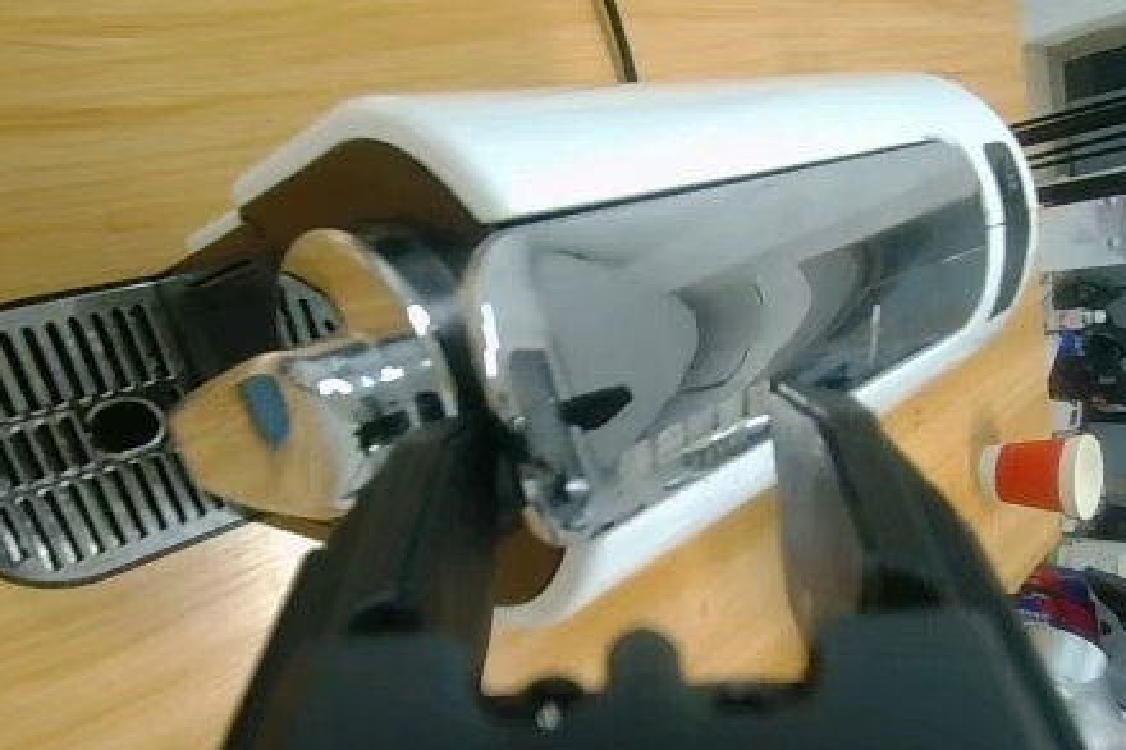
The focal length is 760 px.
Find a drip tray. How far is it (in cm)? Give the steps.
Location: (34, 403)
Opposite edges: (11, 306), (106, 574)
Size in pixels = sqrt((106 - 11)**2 + (574 - 306)**2) = 284 px
Physical size ~ 8.3 cm
Distance = focal length * physical size / size in pixels = 760 * 8.3 / 284 = 22.2 cm
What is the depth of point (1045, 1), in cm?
234.3
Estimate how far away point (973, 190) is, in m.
0.210
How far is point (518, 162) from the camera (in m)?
0.124
